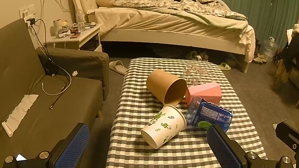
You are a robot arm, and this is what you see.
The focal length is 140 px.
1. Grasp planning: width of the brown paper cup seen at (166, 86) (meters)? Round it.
0.08 m.
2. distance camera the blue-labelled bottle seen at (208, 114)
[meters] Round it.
0.30 m.
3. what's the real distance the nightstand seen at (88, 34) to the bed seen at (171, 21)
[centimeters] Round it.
81 cm.
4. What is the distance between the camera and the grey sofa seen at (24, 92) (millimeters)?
645 mm.
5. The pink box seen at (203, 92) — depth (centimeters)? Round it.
37 cm.
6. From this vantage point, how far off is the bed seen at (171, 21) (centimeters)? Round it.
133 cm.
